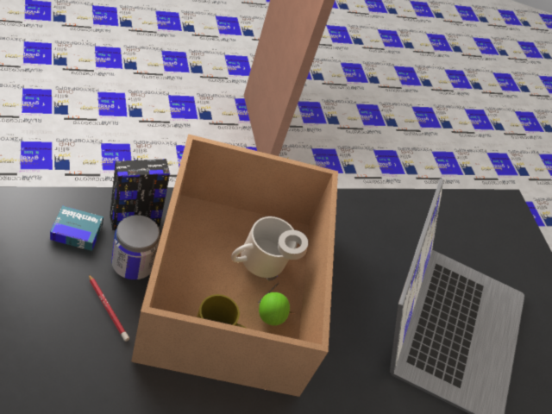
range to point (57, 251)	1.29 m
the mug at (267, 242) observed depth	1.38 m
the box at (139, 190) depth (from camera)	1.27 m
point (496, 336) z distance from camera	1.40 m
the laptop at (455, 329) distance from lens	1.39 m
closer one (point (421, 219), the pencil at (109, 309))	the pencil at (109, 309)
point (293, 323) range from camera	1.31 m
